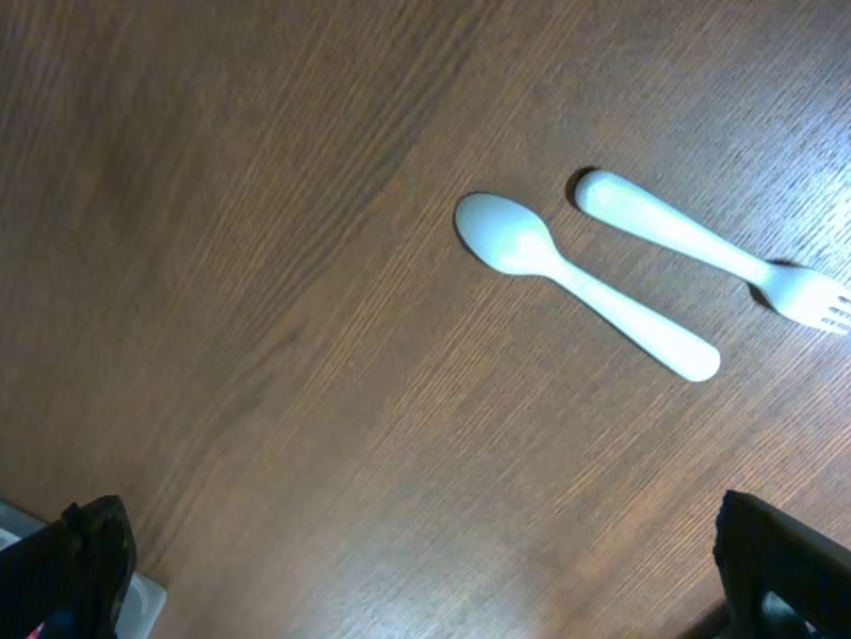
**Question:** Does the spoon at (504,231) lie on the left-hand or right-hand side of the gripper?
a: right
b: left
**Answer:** a

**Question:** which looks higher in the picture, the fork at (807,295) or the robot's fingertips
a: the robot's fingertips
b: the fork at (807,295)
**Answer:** b

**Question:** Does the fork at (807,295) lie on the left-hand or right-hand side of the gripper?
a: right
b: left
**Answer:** a

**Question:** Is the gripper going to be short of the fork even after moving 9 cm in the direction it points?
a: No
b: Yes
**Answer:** b

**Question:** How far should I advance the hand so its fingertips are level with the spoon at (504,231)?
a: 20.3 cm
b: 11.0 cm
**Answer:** a

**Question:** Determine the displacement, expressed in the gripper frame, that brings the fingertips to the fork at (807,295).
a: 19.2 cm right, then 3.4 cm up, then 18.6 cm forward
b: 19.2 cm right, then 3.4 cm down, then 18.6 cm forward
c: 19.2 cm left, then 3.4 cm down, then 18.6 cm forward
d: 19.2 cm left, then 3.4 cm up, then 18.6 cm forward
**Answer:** b

